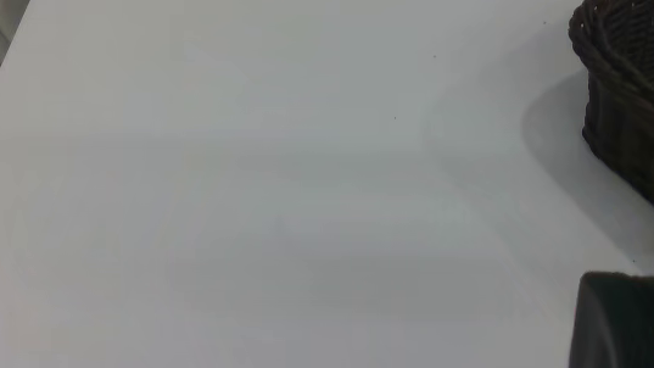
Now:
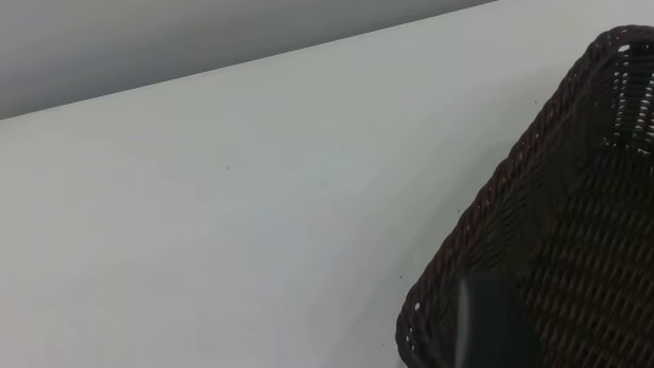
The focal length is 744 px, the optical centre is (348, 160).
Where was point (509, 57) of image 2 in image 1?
out of view
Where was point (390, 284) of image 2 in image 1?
[556, 31]
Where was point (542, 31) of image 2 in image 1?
out of view
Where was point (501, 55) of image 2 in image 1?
out of view
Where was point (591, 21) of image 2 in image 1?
out of view
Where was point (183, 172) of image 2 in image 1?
out of view
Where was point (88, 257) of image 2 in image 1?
out of view
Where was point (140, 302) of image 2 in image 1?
out of view
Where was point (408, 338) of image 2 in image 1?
[581, 25]
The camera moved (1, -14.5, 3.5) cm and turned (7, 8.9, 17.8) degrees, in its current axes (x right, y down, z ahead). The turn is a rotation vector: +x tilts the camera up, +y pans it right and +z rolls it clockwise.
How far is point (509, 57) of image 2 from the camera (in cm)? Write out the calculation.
Match in image 1: out of view, so can't triangulate
Depth by eye ≈ 67.1 cm
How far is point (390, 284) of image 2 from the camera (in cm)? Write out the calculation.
Match in image 1: (556, 31)
Lens distortion: small
Without the rotation = (556, 31) rotated by (-7, -8.9, -17.8) degrees = (402, 87)
Parallax in y = 87 - 284 = -197 px
Pixels from centre = 87 - 160 = -73 px
Depth = (focal length · move down - pixels from centre · move ahead) / parallax = (744 · (-14.5) - (-73) · 3.5) / (-197) = (-10788 - (-255.5)) / (-197) = -10532.5 / (-197) = 53.5 cm
